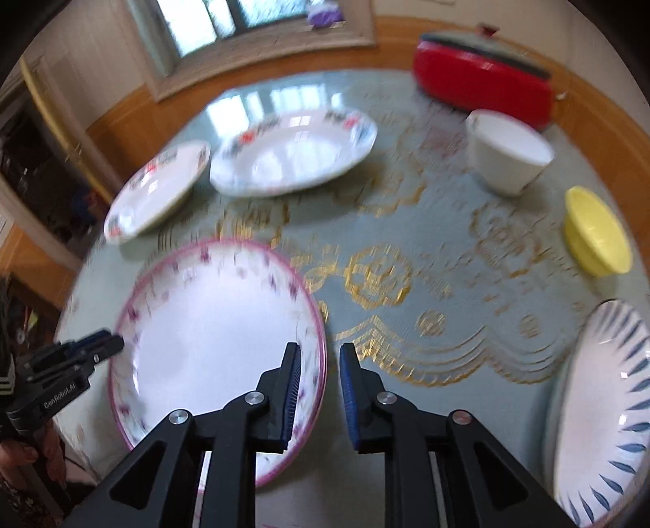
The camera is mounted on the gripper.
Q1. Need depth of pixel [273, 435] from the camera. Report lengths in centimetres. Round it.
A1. ~6 centimetres

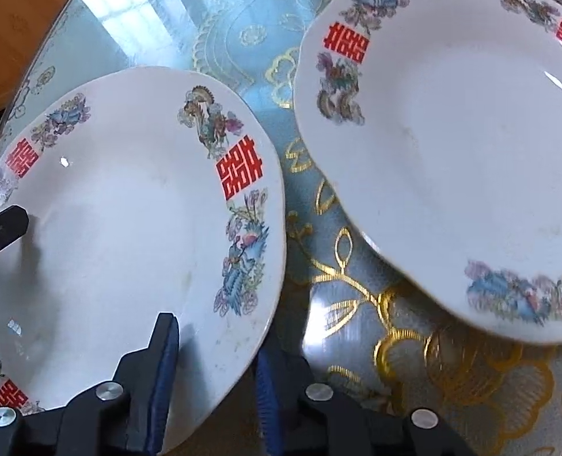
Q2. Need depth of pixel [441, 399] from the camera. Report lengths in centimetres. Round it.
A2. ~12 centimetres

